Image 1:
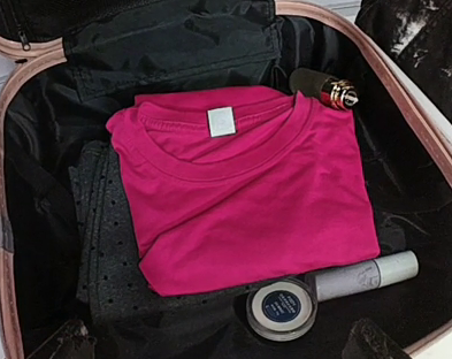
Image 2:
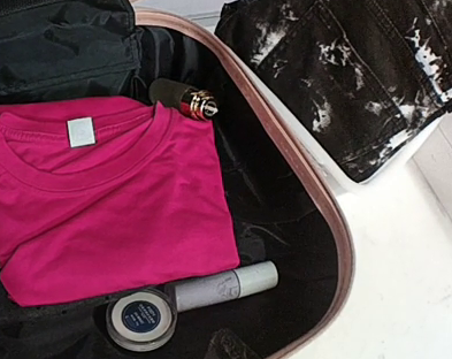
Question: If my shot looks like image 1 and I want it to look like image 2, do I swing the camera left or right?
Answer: Right

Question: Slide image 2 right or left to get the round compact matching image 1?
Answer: Right

